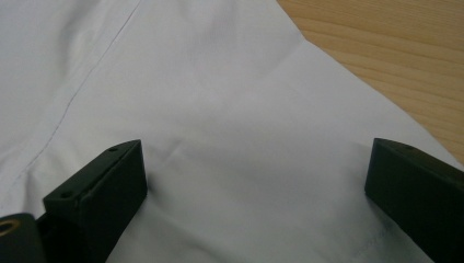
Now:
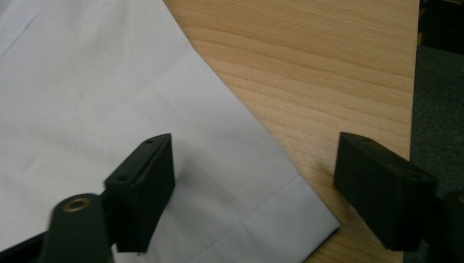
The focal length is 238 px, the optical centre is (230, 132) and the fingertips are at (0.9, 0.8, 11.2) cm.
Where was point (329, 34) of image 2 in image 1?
[435, 24]
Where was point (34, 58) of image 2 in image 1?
[149, 46]
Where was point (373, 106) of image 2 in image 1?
out of view
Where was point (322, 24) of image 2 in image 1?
[424, 15]
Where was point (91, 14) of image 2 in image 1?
[202, 2]
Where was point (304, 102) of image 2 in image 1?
[431, 90]
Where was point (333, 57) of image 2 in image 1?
[446, 46]
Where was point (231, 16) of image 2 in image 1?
[330, 8]
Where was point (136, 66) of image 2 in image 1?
[252, 54]
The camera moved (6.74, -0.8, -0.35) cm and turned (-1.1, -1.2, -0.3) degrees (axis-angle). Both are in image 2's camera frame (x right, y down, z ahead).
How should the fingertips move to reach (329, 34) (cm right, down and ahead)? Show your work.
Same point in image 1: (435, 24)
Lens distortion: small
Corrected for the turn = (435, 24) rotated by (1.1, 1.2, 0.3) degrees = (446, 17)
Shift in x = 446 - 329 = 117 px
Pixels from centre = 446 - 230 = 216 px
Depth = (focal length * move right - pixels from centre * move ahead) / shift = (238 * 6.74 - 216 * (-0.35)) / 117 = (1604.12 - (-75.6)) / 117 = 1679.72 / 117 = 14.4 cm
Right of the camera = (x - centre x) * depth / focal length = (329 - 230) * 14.4 / 238 = 6.0 cm
Down from the camera = (y - centre y) * depth / focal length = (34 - 132) * 14.4 / 238 = -5.9 cm
From the fingertips = (right, down, depth) - fingertips = (6.0, -5.9, 14.4) - (0.9, 0.8, 11.2) = (5.1, -6.7, 3.2) cm
Is that point where the fingertips would close? no
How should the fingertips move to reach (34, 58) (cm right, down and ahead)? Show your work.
Same point in image 1: (149, 46)
Lens distortion: small
Corrected for the turn = (149, 46) rotated by (1.1, 1.2, 0.3) degrees = (154, 41)
Shift in x = 154 - 34 = 120 px
Pixels from centre = 154 - 230 = -76 px
Depth = (focal length * move right - pixels from centre * move ahead) / shift = (238 * 6.74 - (-76) * (-0.35)) / 120 = (1604.12 - 26.6) / 120 = 1577.52 / 120 = 13.1 cm
Right of the camera = (x - centre x) * depth / focal length = (34 - 230) * 13.1 / 238 = -10.8 cm
Down from the camera = (y - centre y) * depth / focal length = (58 - 132) * 13.1 / 238 = -4.1 cm
From the fingertips = (right, down, depth) - fingertips = (-10.8, -4.1, 13.1) - (0.9, 0.8, 11.2) = (-11.7, -4.9, 1.9) cm
Is that point where the fingertips would close? no
